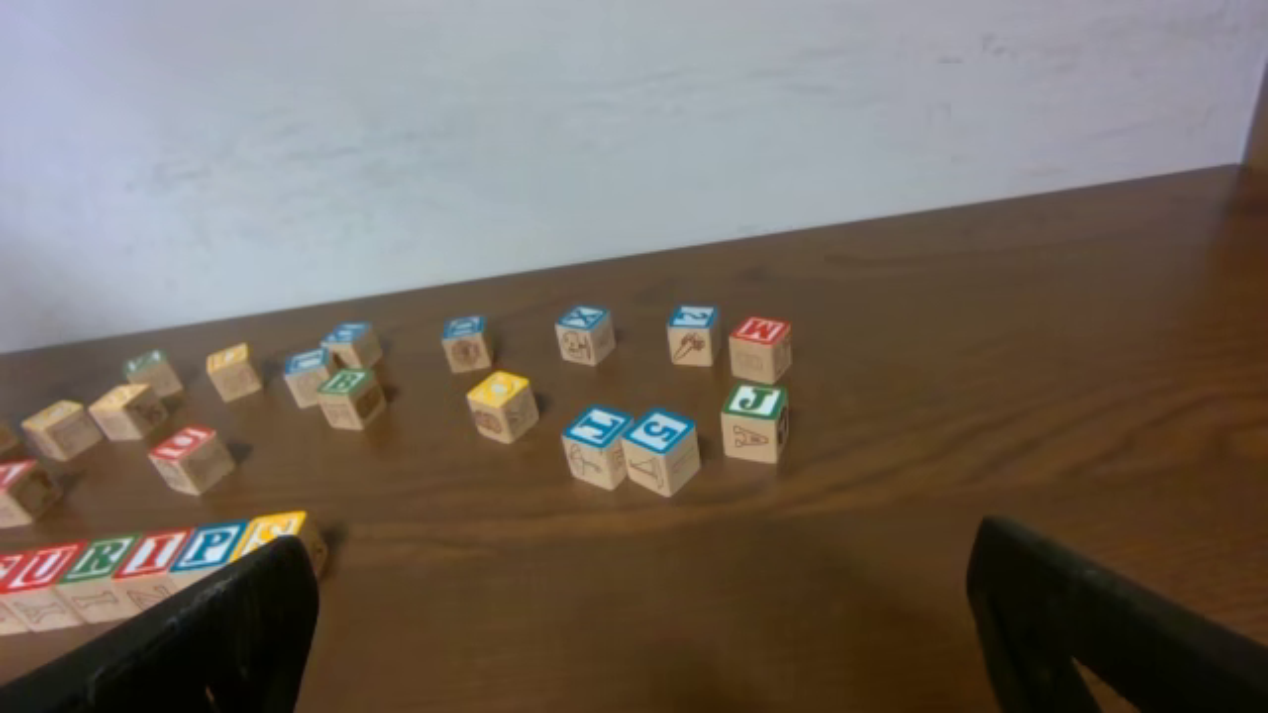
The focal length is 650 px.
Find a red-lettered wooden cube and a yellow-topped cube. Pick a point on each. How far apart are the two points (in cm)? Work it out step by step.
Red-lettered wooden cube: pixel (191, 458), depth ≈ 39.4 cm
Yellow-topped cube: pixel (500, 399), depth ≈ 38.9 cm
Difference across the image ≈ 19.6 cm
Depth difference = 39.4 − 38.9 = 0.5 cm
Total distance = √(difference across the image² + depth difference²) = √(19.6² + 0.5²) = 19.6 cm
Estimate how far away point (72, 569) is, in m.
0.316
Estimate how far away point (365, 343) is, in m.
0.501
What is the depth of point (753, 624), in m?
0.267
